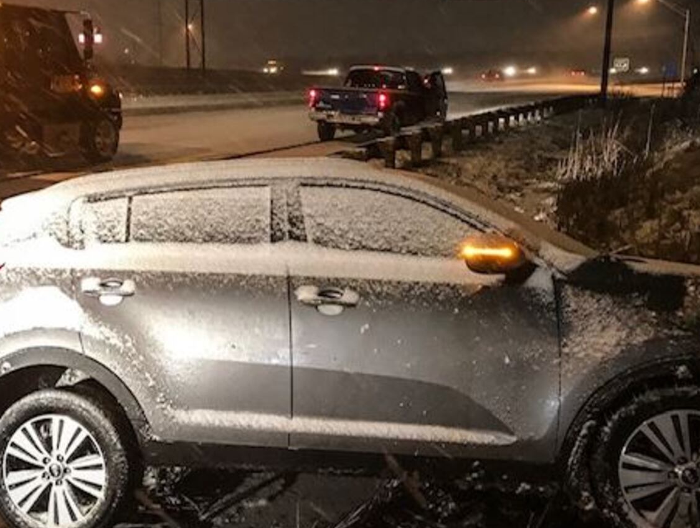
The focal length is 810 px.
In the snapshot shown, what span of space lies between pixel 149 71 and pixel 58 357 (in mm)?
42114

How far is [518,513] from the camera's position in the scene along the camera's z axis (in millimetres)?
4071

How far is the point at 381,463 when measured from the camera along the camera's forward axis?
3.62m

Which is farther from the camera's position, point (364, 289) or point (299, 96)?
point (299, 96)

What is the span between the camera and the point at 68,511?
3.69 metres

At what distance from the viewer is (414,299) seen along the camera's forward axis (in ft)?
11.7

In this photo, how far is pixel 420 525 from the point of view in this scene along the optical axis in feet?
13.0

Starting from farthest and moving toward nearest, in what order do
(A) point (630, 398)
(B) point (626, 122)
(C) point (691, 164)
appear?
1. (B) point (626, 122)
2. (C) point (691, 164)
3. (A) point (630, 398)

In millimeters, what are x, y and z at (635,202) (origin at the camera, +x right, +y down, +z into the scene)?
(3534, -764, 10056)

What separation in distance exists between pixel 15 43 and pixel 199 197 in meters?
11.4

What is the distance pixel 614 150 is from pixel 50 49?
386 inches

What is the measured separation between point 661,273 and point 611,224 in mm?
5603

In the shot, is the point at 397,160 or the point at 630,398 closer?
the point at 630,398

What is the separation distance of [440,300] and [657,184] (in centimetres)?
812

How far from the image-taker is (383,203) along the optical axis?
3804 millimetres

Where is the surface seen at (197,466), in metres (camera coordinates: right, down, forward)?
(-0.71, 0.94, 3.75)

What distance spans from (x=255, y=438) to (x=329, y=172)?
1.29 metres

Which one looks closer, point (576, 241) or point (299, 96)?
point (576, 241)

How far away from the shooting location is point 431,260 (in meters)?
3.66

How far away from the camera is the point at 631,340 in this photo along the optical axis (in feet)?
11.5

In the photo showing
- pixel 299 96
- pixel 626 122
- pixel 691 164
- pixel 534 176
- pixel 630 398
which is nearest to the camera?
pixel 630 398

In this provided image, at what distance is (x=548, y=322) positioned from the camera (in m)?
3.53

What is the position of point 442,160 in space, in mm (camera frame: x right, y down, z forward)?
(1949, -2192, 16981)
